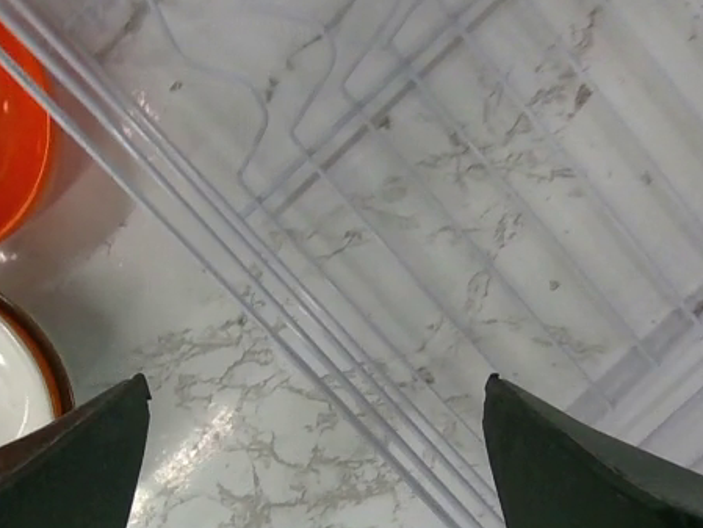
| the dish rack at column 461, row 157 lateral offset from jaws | 0.072 m right |
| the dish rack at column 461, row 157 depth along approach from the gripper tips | 0.174 m |
